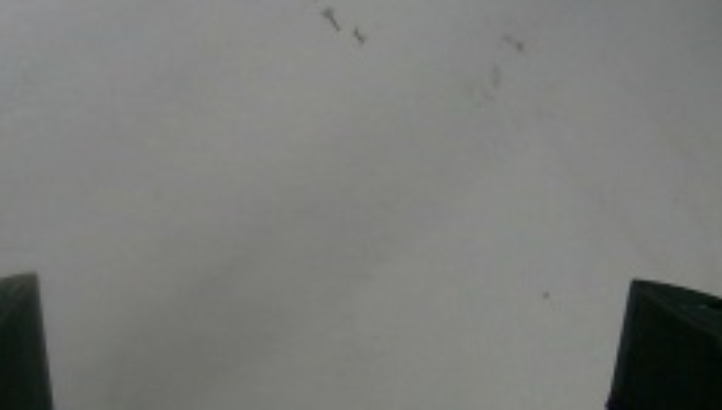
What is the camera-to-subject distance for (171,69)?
0.191 metres

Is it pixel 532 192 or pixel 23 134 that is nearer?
pixel 23 134

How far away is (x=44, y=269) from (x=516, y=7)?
0.546ft

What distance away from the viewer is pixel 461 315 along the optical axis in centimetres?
21.0

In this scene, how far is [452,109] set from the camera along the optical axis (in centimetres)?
21.7

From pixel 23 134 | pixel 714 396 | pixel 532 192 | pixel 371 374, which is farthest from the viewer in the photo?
pixel 532 192

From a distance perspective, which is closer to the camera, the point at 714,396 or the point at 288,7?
the point at 714,396

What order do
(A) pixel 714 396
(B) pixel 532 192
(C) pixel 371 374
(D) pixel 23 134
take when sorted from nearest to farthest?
1. (A) pixel 714 396
2. (D) pixel 23 134
3. (C) pixel 371 374
4. (B) pixel 532 192

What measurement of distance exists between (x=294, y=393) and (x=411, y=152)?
8.1cm

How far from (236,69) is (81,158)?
52 mm

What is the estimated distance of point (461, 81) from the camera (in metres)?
0.220

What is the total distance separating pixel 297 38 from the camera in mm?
204

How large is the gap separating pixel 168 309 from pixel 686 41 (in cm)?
19.4

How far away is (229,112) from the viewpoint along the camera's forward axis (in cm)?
19.5

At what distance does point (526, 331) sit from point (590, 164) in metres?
0.058

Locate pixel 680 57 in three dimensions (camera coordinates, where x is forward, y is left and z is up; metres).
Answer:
(0.247, -0.105, 0.049)

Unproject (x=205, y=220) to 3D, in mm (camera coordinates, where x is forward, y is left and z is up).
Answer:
(188, 45, -4)

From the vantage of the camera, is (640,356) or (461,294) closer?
(640,356)

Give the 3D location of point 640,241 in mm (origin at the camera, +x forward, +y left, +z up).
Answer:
(233, -90, -13)

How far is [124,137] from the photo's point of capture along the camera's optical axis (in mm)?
184

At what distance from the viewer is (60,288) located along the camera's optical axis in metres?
0.173

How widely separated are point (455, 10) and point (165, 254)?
11.8 centimetres

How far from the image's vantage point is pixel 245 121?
19.6 cm
